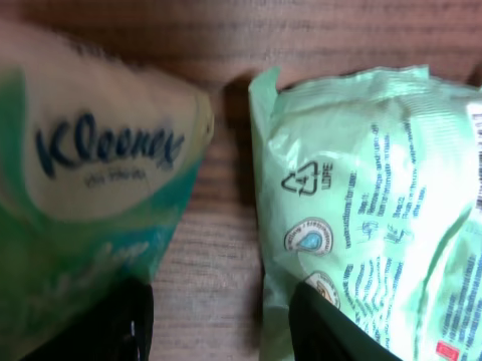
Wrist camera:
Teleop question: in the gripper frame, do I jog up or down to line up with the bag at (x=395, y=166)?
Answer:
up
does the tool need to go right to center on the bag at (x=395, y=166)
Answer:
yep
